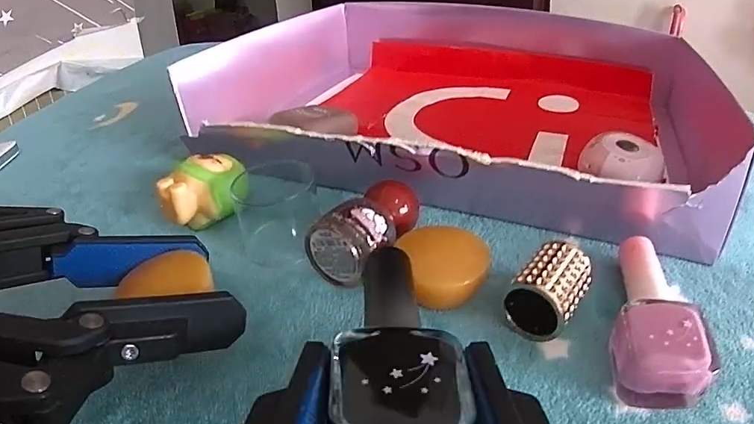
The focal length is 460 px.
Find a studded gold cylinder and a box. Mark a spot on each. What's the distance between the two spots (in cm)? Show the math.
Studded gold cylinder: pixel (544, 295), depth ~ 14.1 cm
Box: pixel (229, 86), depth ~ 28.9 cm
Gap in the image plane ~ 20.4 cm
Depth gap = 28.9 - 14.1 = 14.8 cm
Straight-line distance = sqrt(gap in the image plane**2 + depth gap**2) = sqrt(20.4**2 + 14.8**2) = 25.2 cm
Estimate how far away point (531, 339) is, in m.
0.153
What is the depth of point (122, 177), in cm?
27.6
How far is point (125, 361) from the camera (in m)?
0.101
